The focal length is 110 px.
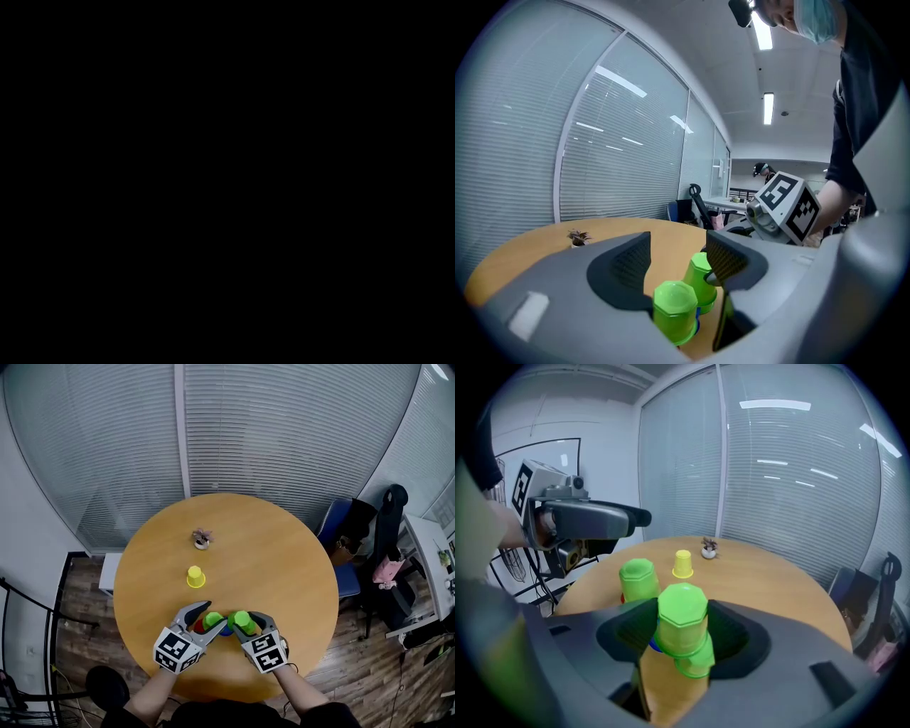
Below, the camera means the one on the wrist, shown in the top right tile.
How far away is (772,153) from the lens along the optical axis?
3248 millimetres

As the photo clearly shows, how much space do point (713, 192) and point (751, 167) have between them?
278.7 cm

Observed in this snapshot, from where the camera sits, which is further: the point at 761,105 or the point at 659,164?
the point at 761,105

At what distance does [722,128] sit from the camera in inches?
108.28

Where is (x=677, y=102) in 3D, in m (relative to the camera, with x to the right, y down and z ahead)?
(-0.039, -0.966, 1.139)

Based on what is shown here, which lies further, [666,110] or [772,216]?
[666,110]

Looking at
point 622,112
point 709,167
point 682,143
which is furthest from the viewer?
point 709,167

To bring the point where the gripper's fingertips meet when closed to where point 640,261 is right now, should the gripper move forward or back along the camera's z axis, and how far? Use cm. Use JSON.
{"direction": "back", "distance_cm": 3.7}

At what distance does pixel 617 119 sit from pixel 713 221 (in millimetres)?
1381

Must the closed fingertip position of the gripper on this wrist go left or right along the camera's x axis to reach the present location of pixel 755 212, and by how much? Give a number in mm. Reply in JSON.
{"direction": "right", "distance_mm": 106}

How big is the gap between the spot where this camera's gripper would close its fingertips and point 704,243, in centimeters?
44.5

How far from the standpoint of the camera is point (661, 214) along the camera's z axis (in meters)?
1.065

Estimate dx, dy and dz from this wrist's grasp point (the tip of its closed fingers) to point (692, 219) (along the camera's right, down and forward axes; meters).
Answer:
(0.118, 0.359, 0.997)

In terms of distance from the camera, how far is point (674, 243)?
17.45 inches

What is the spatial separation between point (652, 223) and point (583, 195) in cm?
46.4

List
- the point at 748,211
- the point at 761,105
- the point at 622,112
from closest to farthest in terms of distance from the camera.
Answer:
1. the point at 748,211
2. the point at 622,112
3. the point at 761,105

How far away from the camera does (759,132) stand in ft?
11.306

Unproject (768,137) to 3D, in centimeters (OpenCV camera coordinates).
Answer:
(338.4, -167.5, 329.2)

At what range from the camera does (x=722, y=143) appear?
2822 mm

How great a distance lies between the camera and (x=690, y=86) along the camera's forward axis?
1359 millimetres

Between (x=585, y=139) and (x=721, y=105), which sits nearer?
(x=585, y=139)

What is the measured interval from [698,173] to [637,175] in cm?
104.0

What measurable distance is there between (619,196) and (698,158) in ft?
4.102

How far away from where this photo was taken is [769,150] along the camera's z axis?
329.7cm

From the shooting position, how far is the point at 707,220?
1.171 meters

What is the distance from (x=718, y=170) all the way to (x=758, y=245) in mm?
2664

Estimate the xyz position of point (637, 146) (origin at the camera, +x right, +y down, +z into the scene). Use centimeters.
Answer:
(-34.2, -27.2, 80.1)
